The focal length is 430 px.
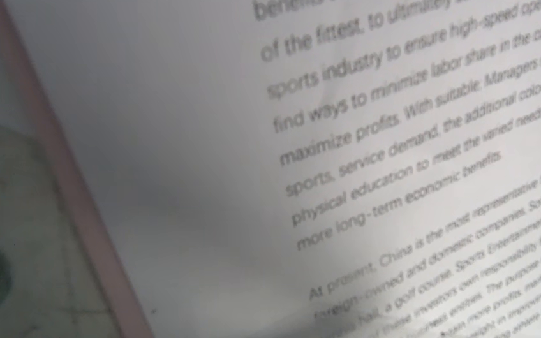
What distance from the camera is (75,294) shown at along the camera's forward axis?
0.267ft

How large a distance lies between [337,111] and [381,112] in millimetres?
11

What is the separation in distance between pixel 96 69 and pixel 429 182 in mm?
74

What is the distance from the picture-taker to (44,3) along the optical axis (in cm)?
6.9

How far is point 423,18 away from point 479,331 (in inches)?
3.47

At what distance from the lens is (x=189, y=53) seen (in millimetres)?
77

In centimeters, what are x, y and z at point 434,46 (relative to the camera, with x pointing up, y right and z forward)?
(2.4, 3.5, 9.0)

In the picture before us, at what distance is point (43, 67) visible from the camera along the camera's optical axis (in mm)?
71

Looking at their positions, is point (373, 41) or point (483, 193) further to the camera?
point (483, 193)

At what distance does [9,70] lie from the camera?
70 millimetres

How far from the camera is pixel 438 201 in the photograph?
0.339 ft

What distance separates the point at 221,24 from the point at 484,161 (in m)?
0.071

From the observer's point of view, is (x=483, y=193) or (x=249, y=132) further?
(x=483, y=193)

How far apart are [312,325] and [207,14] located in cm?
6.9

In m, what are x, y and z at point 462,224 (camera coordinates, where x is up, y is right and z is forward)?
(-0.014, 0.050, 0.108)

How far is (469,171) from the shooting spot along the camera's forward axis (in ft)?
0.340

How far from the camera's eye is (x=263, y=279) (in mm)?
94

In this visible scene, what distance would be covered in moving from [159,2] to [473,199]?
8.4 cm

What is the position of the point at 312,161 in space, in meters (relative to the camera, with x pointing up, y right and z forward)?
(0.001, 0.009, 0.089)

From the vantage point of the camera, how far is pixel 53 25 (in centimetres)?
7.0

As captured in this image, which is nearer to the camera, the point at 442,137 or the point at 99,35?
the point at 99,35
